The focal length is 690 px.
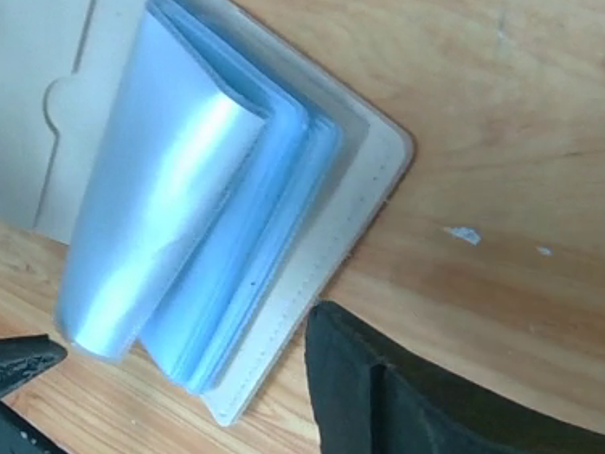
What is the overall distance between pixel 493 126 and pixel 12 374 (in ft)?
0.460

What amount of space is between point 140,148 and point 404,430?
0.360 feet

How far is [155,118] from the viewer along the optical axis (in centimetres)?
17.0

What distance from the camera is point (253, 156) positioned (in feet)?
0.529

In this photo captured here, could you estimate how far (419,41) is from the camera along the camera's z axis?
0.147m

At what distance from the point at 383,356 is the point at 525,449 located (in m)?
0.038

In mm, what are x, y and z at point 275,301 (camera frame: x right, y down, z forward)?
(-8, 19, 179)

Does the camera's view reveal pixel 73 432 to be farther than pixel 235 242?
Yes

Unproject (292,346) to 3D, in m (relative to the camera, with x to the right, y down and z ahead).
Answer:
(-0.004, 0.032, 0.188)

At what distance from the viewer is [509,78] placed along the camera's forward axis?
13.9 cm

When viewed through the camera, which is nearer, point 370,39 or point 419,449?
point 419,449

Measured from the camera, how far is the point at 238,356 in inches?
7.50

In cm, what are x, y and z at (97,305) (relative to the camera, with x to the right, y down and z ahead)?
(-5.8, 2.2, 18.8)

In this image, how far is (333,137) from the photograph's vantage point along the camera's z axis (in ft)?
0.500

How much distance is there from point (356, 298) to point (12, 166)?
4.72 inches

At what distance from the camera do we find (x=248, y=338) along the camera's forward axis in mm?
187

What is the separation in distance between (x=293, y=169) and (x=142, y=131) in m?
0.044

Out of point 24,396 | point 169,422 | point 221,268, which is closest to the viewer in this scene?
point 221,268

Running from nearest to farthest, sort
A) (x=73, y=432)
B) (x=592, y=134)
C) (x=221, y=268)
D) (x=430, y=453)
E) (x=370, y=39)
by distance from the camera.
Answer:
(x=430, y=453), (x=592, y=134), (x=370, y=39), (x=221, y=268), (x=73, y=432)

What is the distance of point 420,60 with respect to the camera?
148 millimetres

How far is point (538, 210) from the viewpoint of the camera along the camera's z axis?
14.1cm

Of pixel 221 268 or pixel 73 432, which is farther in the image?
pixel 73 432
